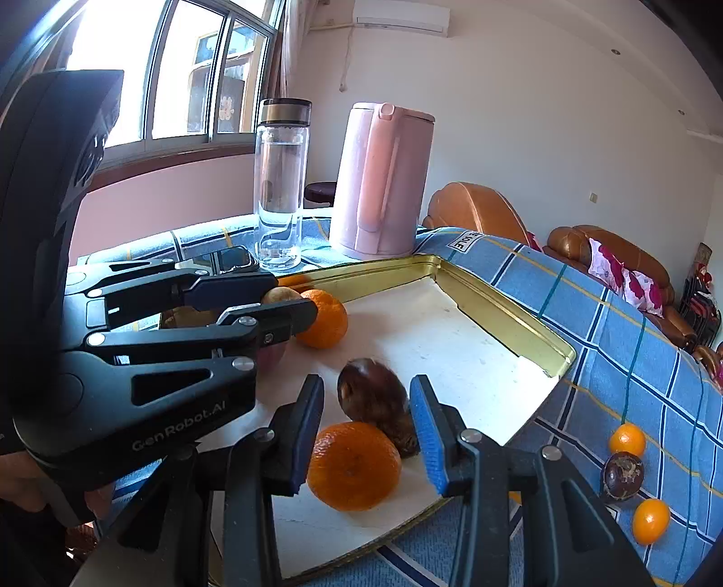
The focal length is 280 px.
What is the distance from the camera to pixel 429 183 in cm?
216.8

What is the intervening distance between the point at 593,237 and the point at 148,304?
2.893 meters

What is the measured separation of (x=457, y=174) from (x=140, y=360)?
249.0cm

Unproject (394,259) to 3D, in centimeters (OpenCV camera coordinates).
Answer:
(3.0, -5.2, 27.8)

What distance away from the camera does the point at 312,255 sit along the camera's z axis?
38.7 cm

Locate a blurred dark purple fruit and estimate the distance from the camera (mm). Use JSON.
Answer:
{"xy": [373, 393], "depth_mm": 113}

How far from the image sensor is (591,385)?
0.218 m

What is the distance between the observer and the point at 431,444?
0.261ft

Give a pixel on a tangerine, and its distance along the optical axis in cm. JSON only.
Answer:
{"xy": [354, 465], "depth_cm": 10.7}

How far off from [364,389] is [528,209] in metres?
2.650

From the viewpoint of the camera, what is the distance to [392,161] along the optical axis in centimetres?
28.2

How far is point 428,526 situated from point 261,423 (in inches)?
4.63

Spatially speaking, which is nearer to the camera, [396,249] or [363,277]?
[363,277]

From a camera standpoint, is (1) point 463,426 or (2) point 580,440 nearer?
(1) point 463,426

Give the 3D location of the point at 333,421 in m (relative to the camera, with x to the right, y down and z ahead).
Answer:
(-0.020, 0.070, 0.166)

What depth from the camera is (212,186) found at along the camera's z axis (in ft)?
4.195

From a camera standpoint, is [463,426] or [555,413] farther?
[555,413]

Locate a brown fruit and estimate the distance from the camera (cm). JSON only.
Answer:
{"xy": [404, 440], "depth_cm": 13.6}

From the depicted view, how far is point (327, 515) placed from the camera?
0.371ft

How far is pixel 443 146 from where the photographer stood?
6.452ft
